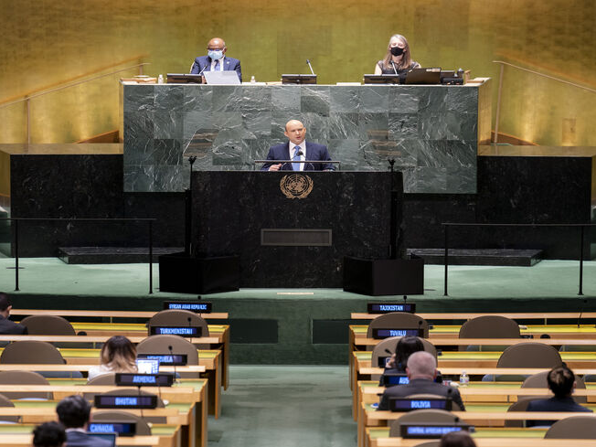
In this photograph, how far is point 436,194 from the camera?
2702 centimetres

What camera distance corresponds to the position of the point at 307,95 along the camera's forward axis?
26.7 m

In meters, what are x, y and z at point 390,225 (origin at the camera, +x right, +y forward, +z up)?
(0.96, 22.06, -0.02)

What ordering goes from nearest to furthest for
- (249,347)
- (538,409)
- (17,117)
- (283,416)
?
(538,409) < (283,416) < (249,347) < (17,117)

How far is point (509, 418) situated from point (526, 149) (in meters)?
16.3

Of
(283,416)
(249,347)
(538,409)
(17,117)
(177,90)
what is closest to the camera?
(538,409)

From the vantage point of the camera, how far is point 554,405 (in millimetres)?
12190

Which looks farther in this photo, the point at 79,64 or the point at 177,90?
the point at 79,64

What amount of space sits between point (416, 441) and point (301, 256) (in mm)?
11762

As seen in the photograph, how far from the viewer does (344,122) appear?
2664cm

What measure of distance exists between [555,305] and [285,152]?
420 cm

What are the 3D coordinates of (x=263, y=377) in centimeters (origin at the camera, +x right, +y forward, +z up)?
(-32, 1986, -143)

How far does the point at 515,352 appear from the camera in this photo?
15057 millimetres

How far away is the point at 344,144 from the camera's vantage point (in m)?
26.7

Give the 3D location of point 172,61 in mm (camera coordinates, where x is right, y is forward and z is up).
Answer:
(-2068, 35247, 2662)

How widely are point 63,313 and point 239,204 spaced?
10.1 feet

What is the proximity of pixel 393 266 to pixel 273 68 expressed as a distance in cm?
1435

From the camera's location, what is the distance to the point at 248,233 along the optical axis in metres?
22.3

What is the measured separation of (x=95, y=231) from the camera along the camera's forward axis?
2726 centimetres

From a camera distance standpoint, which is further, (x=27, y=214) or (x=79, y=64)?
(x=79, y=64)

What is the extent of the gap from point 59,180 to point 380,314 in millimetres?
9501

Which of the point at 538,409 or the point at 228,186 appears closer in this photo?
the point at 538,409

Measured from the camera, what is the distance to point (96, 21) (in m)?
34.9
